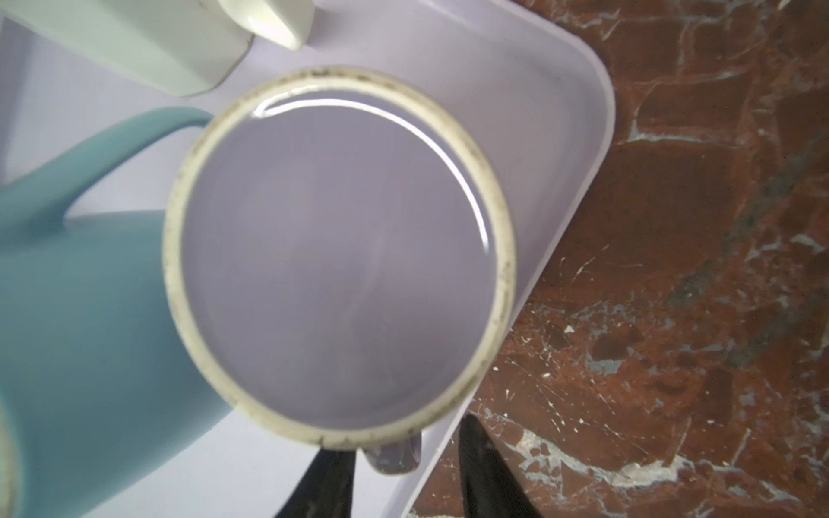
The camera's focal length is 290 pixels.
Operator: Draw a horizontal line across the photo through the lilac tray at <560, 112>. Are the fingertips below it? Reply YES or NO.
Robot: YES
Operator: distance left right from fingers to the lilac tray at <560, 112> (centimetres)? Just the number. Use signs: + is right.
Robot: 7.2
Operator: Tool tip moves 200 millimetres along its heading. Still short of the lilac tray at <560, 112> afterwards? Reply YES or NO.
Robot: NO
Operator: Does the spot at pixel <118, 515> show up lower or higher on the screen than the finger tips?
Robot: lower
